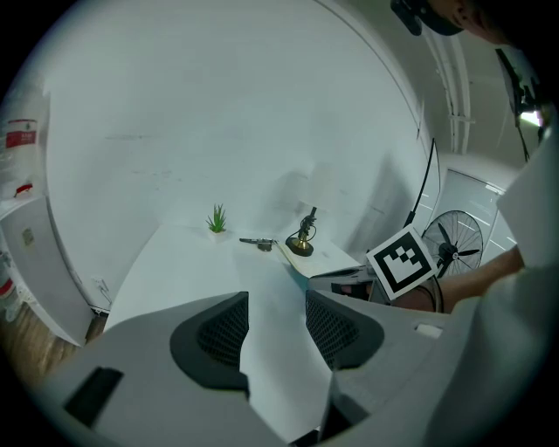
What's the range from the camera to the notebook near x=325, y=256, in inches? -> Approximately 24.0 inches
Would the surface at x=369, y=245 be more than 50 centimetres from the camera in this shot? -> Yes
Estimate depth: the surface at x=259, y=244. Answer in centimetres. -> Approximately 49.2 centimetres
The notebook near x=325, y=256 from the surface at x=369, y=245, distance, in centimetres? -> Approximately 89.9 centimetres
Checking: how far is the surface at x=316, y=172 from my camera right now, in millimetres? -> Approximately 467 millimetres
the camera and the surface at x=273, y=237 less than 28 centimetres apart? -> No
